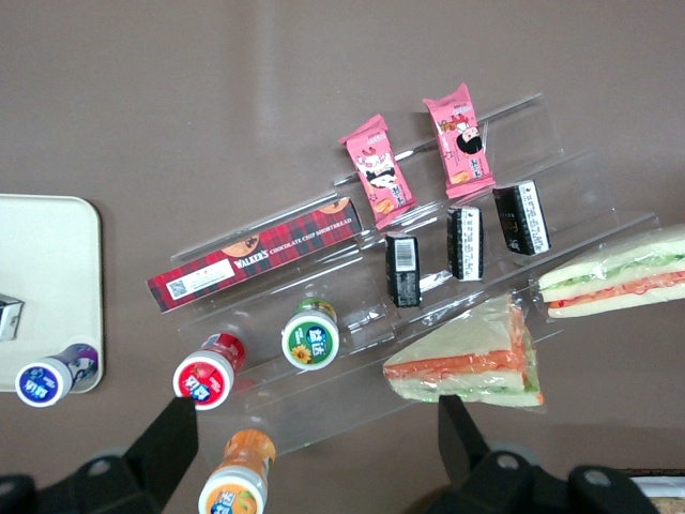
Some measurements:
1. With columns numbered from the right edge, is the column shift that would bring the red-capped bottle at (206, 376) to the centre positive or negative?
Negative
2. If we keep only the pixel columns to the left of the similar wedge's center, is the sandwich's center kept?
No
3. Drawing a vertical line through the sandwich, how many of the orange bottle at (237, 488) and the sandwich lie strictly to its right in the picture: none or one?
None
4. Where, left or right, would the similar wedge be in a left-right mirrored copy of the picture?
Left
5. Suppose the image is rotated 180 degrees. Which of the red-capped bottle at (206, 376) or the sandwich would end up nearer the bottom edge?
The sandwich
6. Turn the image upside down: which of the similar wedge or the orange bottle at (237, 488) would now appear lower?
The similar wedge
